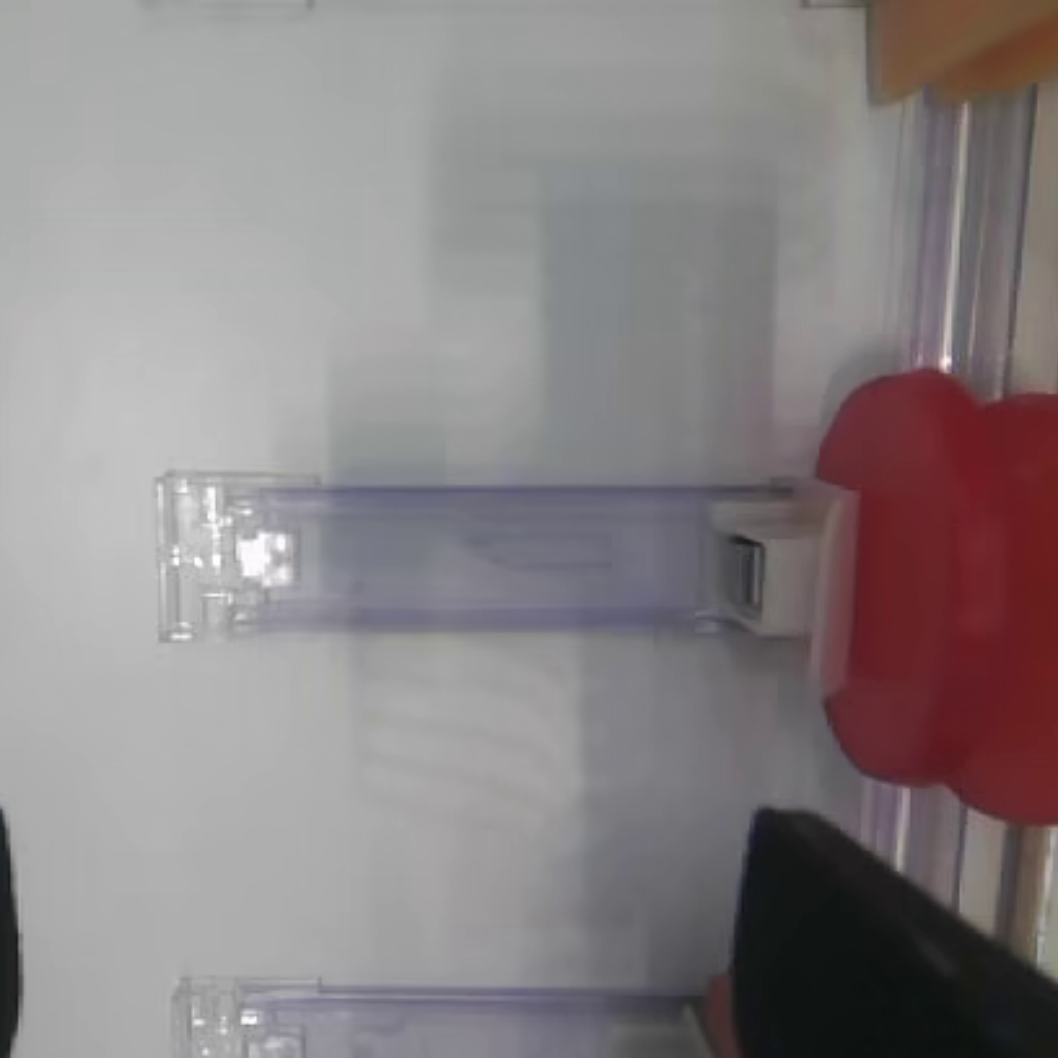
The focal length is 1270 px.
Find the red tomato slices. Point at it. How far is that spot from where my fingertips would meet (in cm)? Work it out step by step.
Where the fingertips would meet: at (377, 857), depth ≈ 12.1 cm
Red tomato slices: at (999, 597), depth ≈ 21.2 cm
Forward = object depth − fingertip depth = 21.2 − 12.1 = 9.1 cm
Right of the fingertips ≈ 10.4 cm
Down from the fingertips ≈ -2.3 cm
Total distance = √(forward² + right² + down²) = √(9.1² + 10.4² + (-2.3)²) = 14.0 cm
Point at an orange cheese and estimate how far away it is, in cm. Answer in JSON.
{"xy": [1015, 50], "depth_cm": 23.7}
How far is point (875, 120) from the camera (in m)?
0.28
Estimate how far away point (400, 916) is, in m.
0.31
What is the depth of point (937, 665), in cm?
21.9
